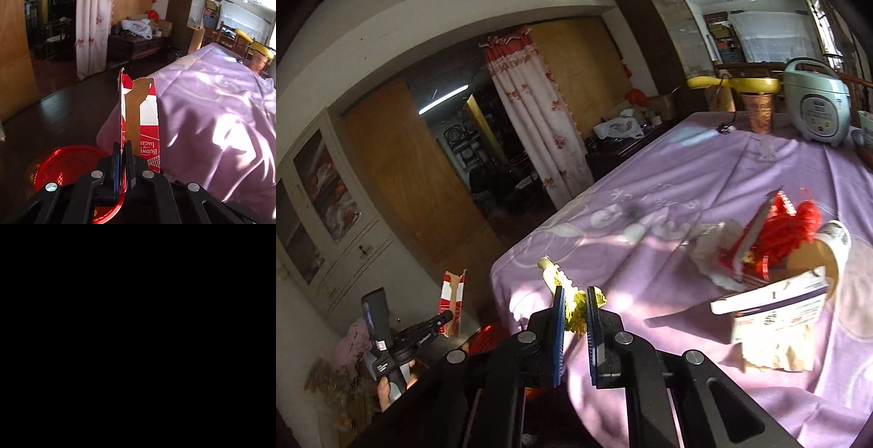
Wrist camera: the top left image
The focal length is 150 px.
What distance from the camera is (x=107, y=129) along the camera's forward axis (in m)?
0.305

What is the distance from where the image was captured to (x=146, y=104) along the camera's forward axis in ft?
0.466

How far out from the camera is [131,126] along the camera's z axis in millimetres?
130

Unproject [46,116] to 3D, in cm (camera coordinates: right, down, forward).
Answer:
(-83.2, 4.8, 113.3)

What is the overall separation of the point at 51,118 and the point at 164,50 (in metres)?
2.028

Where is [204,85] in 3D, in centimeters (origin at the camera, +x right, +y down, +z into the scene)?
(14.5, -5.7, 28.9)

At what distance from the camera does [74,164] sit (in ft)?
1.175

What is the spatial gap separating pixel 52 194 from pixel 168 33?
8.136ft

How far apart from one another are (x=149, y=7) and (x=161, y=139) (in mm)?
2664

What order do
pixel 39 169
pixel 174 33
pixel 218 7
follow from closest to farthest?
1. pixel 39 169
2. pixel 174 33
3. pixel 218 7

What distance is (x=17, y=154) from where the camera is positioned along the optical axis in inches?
29.90

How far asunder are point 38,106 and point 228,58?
1.591 m

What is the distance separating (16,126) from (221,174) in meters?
1.420

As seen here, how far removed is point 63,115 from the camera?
1189mm

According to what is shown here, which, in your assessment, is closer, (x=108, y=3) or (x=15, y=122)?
(x=15, y=122)

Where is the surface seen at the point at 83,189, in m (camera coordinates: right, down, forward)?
(-0.028, 0.041, 0.064)

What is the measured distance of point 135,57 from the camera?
1.753 meters

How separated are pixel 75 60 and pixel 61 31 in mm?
789

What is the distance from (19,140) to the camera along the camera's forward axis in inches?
33.65

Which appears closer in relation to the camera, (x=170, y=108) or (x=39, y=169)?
(x=170, y=108)

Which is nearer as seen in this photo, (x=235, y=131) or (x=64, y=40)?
(x=235, y=131)

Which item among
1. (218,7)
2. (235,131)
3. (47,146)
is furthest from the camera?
(218,7)

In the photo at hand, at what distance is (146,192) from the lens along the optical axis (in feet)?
0.225
